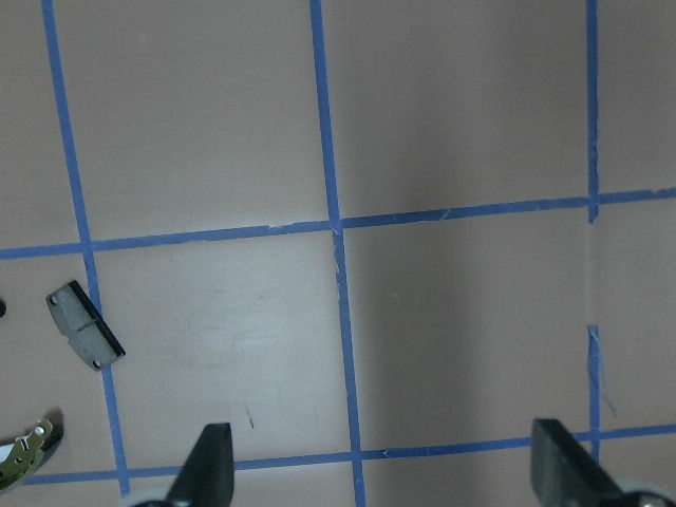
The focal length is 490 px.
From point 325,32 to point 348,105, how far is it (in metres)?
0.07

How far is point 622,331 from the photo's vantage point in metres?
0.48

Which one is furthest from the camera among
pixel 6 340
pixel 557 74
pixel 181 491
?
pixel 6 340

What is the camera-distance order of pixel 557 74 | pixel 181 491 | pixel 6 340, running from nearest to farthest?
pixel 181 491, pixel 557 74, pixel 6 340

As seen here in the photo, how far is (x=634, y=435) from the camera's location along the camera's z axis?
1.614 ft

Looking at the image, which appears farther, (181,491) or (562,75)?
(562,75)

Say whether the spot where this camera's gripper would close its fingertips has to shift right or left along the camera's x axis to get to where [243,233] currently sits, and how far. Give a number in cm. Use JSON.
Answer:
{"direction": "left", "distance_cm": 10.5}

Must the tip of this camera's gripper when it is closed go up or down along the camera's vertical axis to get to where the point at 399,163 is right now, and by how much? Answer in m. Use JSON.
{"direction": "up", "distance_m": 0.143}

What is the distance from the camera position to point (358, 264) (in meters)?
0.47

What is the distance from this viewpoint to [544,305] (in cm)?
47.3

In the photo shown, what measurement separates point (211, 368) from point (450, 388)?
0.778 ft

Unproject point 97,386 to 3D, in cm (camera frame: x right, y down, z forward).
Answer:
(-24.2, 13.0, 48.7)

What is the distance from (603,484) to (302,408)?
1.328ft

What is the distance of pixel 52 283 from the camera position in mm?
473

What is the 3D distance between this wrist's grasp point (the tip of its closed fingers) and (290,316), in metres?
0.32

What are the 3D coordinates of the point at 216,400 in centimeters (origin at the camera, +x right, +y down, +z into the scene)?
(-12.5, 14.5, 48.9)

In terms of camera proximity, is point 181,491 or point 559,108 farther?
point 559,108

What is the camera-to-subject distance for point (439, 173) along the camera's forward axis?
1.494ft

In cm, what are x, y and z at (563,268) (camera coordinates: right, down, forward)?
(21.3, 1.3, 46.8)

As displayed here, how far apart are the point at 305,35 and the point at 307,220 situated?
166mm

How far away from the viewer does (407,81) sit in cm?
44.4

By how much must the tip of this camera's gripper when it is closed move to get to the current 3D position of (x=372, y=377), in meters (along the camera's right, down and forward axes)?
(0.019, 0.063, 0.324)

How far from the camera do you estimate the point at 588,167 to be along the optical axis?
0.45 meters

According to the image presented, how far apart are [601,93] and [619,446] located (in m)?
0.35

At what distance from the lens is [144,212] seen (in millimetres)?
463

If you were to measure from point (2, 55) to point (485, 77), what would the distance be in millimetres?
439
